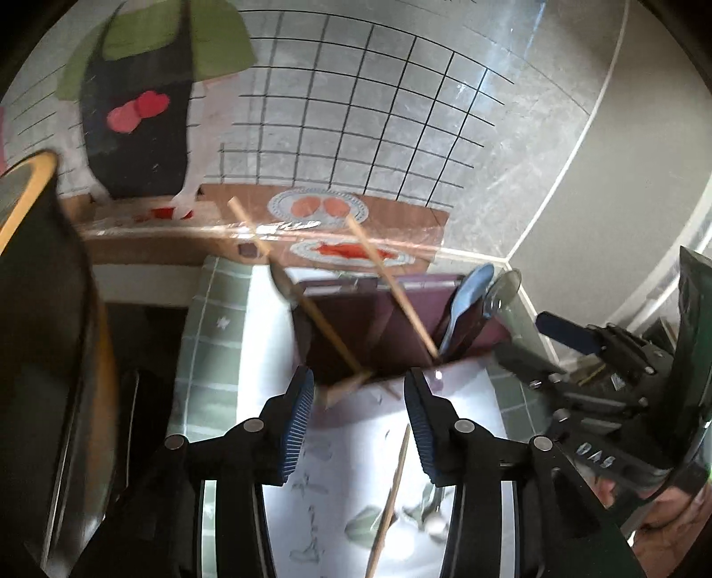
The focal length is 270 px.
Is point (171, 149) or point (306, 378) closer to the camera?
point (306, 378)

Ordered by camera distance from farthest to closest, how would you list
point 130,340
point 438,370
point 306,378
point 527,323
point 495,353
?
point 527,323 > point 130,340 > point 438,370 > point 495,353 > point 306,378

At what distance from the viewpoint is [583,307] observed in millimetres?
263

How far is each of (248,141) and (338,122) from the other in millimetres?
92

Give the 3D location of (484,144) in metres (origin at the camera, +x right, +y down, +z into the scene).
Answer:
(0.147, -0.179, 0.254)

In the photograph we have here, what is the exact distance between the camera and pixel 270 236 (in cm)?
31.5

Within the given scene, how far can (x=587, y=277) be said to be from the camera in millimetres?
258

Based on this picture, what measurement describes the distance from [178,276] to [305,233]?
179 mm

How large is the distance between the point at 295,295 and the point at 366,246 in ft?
0.190

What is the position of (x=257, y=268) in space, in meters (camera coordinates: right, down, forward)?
(-0.130, -0.041, 0.338)

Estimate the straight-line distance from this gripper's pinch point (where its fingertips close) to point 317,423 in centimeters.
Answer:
14.2

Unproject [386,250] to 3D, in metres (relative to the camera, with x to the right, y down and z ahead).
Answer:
(0.038, -0.066, 0.354)

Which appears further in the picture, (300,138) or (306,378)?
(300,138)

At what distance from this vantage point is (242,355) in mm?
262

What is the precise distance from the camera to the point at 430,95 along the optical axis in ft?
0.686

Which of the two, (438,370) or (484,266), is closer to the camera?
(438,370)

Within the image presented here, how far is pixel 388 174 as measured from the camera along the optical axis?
281 millimetres

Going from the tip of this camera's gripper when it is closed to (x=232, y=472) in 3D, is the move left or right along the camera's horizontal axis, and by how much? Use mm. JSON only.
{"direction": "left", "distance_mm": 32}

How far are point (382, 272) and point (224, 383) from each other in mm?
184

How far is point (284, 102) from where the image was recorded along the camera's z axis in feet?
0.662

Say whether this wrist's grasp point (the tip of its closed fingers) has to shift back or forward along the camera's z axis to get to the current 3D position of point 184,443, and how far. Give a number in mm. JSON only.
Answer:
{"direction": "back", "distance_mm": 67}

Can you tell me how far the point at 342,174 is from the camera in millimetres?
274

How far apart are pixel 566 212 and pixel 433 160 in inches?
8.29

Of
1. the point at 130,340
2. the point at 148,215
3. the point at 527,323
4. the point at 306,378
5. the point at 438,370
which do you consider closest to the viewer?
the point at 306,378

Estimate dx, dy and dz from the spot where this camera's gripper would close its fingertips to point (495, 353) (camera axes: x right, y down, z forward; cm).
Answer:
(8.8, -0.1, 2.5)

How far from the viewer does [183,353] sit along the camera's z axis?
230 mm

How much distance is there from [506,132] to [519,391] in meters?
0.329
